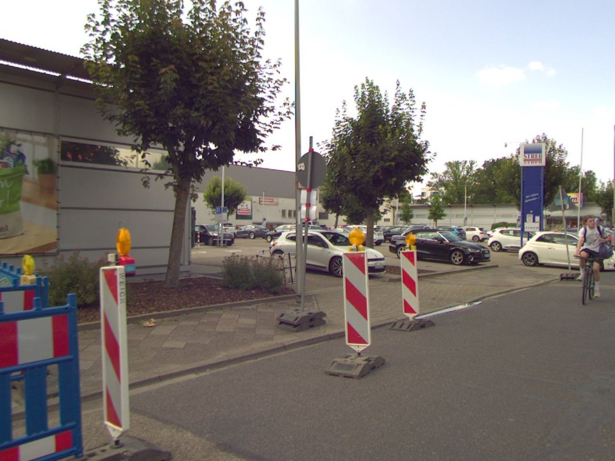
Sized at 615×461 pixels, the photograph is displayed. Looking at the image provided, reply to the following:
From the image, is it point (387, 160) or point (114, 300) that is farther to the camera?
point (387, 160)

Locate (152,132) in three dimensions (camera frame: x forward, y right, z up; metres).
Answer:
(9.56, -3.15, 1.92)

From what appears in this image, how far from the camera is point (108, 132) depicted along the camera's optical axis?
12.2 m

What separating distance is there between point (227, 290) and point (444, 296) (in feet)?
16.8

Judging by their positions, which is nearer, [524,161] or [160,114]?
[160,114]

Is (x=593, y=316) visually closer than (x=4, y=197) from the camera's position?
Yes

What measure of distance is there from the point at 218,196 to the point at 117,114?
41.4 m

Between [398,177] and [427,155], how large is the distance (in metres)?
1.22

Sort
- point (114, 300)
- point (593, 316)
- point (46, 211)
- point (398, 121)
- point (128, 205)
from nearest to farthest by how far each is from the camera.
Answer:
point (114, 300) → point (593, 316) → point (46, 211) → point (128, 205) → point (398, 121)

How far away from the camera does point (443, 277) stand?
15450 millimetres

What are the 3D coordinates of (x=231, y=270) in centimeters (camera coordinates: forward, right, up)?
(1086, -174, -87)

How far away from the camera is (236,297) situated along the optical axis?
9.66m

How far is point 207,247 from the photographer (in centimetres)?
2849

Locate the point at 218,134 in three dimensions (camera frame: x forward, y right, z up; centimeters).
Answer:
(958, -180, 186)

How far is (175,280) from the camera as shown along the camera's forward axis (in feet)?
40.9

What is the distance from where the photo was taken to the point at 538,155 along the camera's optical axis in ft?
90.2

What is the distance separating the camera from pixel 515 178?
31795 millimetres

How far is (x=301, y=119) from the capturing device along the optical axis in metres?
10.0

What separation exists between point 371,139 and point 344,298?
8.73 meters

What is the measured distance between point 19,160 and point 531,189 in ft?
83.6

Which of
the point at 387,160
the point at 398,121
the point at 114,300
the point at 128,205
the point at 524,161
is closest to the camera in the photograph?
the point at 114,300

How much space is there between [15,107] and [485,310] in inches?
431

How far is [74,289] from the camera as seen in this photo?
311 inches
